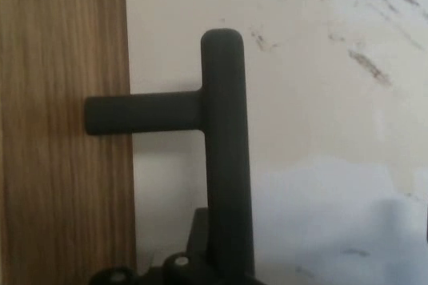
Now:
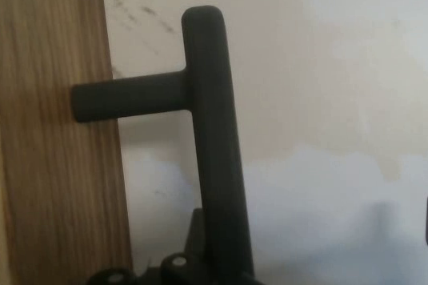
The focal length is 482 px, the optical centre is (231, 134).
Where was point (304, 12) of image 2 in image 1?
out of view
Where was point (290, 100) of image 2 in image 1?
out of view
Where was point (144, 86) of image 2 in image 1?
moved
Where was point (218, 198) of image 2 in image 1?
moved
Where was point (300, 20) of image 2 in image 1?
out of view
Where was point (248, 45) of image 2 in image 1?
out of view
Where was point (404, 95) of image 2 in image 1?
out of view
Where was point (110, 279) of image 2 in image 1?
on the gripper
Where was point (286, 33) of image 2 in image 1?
out of view
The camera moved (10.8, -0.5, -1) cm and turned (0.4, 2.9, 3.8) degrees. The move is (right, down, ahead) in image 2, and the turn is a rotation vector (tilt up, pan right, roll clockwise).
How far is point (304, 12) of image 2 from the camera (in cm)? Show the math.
Same point in image 1: out of view, so can't triangulate
Depth ≈ 23.4 cm
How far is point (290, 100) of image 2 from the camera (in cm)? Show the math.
Same point in image 1: out of view, so can't triangulate
Depth ≈ 23.4 cm
